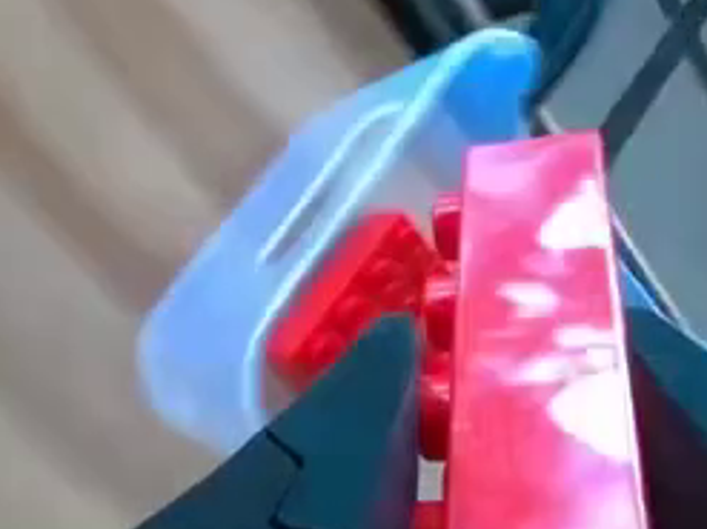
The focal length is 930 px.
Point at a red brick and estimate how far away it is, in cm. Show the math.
Pixel: (533, 390)
Edge pixels: (451, 424), (634, 418)
Span in pixels = sqrt((634 - 451)^2 + (424 - 418)^2) = 183 px
Real span: about 1.7 cm
Depth = focal length * real span / span in pixels = 930 * 1.7 / 183 = 8.6 cm
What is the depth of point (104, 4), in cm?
27.8
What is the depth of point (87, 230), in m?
0.27
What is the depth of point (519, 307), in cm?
9.8
